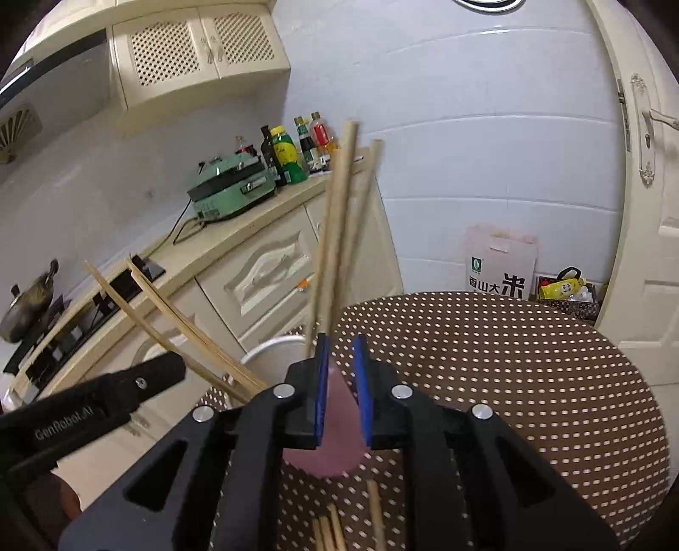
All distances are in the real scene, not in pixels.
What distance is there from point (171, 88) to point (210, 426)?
99.2cm

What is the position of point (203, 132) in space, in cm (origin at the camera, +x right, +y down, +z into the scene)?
(-61.6, -66.2, 94.8)

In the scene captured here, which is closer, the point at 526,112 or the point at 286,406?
the point at 286,406

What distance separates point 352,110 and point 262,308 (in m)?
0.806

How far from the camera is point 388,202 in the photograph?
1.056 metres

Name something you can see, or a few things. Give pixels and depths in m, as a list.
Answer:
- rice bag [501,263]: 0.712 m
- cup [335,462]: 0.163 m

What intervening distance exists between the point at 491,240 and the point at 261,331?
743 mm

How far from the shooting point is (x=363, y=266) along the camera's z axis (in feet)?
3.399

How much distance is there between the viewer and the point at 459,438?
0.060 m

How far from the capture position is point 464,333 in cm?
26.1

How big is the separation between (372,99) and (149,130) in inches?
36.42

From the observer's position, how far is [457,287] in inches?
42.24

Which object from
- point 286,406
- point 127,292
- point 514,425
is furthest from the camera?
point 127,292

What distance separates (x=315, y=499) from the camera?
6.25 inches

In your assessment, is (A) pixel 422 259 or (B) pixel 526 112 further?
(A) pixel 422 259

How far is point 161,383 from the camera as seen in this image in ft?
0.332

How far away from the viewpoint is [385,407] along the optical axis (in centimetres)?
7.3

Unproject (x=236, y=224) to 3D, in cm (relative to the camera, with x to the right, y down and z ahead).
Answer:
(-28.7, -14.7, 68.8)
